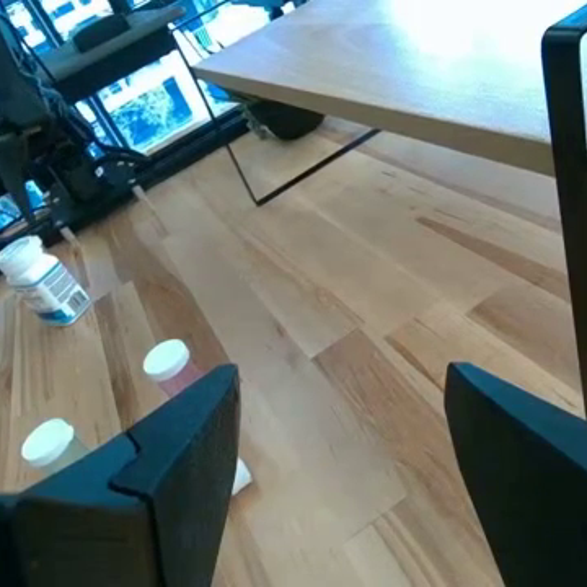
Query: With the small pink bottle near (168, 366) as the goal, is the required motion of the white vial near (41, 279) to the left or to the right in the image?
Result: right
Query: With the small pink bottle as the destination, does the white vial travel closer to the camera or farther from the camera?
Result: closer
